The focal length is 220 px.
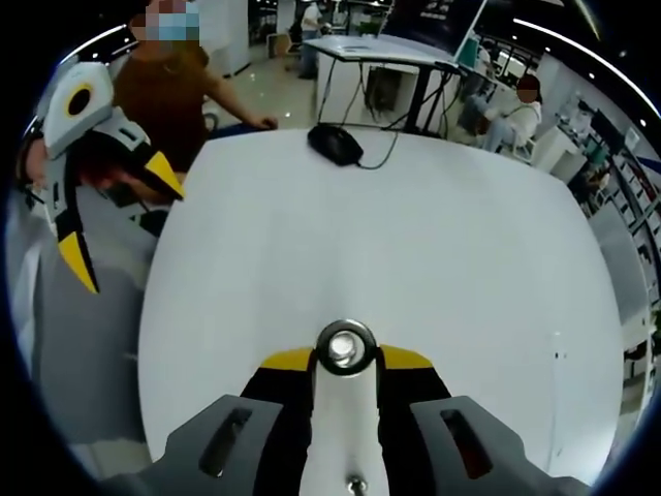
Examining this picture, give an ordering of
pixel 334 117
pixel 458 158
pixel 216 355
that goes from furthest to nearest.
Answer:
pixel 334 117 → pixel 458 158 → pixel 216 355

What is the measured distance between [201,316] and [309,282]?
0.422 ft

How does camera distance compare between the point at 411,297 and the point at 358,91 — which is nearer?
the point at 411,297

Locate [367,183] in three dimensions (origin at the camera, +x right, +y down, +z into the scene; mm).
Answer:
(42, -103, 313)

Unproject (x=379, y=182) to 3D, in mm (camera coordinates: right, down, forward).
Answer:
(62, -106, 316)

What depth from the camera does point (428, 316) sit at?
219 mm

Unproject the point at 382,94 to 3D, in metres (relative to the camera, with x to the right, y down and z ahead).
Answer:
(0.450, -1.619, 1.791)

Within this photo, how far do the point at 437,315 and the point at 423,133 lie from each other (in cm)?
185.9

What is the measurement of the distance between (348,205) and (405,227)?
0.081 m

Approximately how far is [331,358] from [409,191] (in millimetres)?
271

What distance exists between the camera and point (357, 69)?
4.083 ft

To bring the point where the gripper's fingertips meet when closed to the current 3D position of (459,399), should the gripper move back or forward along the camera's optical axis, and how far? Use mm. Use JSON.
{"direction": "back", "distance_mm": 74}

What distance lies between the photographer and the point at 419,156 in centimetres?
36.7

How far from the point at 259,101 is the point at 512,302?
291.3 cm

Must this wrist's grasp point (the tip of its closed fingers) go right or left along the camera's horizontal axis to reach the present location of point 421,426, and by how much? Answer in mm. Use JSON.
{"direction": "right", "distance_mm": 19}

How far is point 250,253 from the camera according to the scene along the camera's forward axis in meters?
0.242

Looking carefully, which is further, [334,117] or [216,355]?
[334,117]

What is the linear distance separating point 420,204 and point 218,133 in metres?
0.797

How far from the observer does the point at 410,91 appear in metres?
1.469

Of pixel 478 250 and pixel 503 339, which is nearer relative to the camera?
pixel 503 339

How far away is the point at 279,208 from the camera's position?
0.912 ft

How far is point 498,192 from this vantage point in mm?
347

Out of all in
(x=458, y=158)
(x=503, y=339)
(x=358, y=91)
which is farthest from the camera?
(x=358, y=91)

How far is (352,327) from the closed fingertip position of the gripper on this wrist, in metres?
0.017

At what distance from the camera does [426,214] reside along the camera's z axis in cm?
29.2

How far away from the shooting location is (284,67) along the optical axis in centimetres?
298.7

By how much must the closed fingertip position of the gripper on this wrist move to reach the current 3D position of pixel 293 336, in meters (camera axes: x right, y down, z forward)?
(-0.048, 0.020, 0.075)
